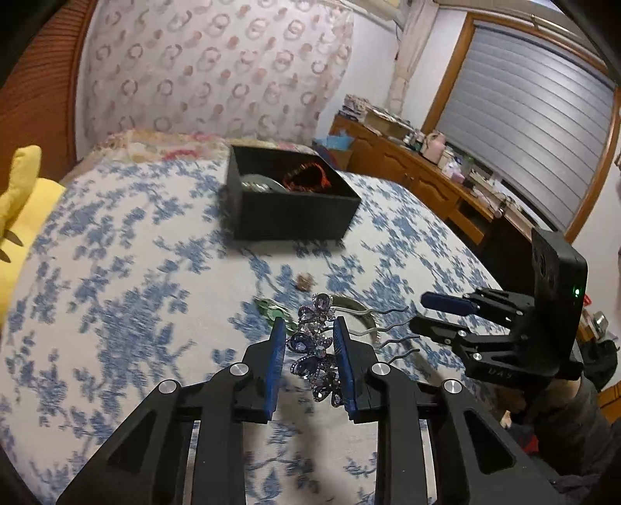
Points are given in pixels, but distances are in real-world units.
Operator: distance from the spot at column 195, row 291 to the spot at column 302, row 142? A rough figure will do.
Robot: 2280 mm
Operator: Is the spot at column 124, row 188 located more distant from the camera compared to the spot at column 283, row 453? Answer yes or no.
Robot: yes
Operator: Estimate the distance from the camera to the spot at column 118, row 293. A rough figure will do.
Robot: 142 mm
